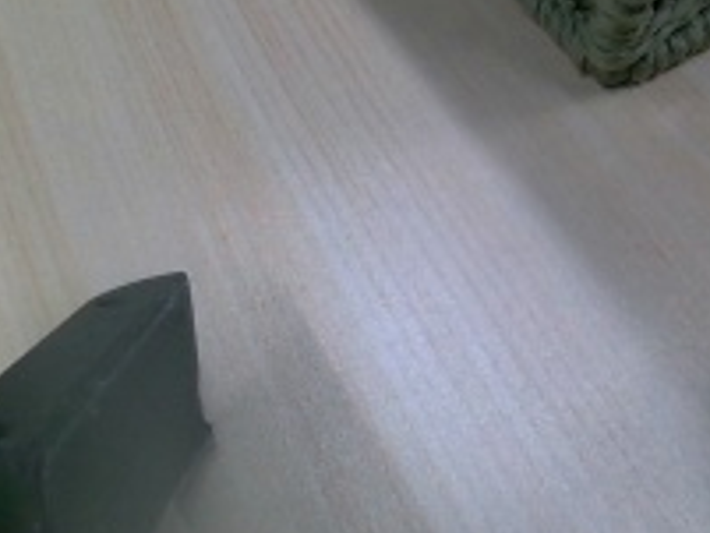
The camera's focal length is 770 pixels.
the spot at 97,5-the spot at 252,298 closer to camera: The spot at 252,298.
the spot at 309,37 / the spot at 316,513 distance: 8.2 cm.
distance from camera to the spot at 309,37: 13.7 cm.
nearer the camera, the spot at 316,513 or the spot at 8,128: The spot at 316,513.
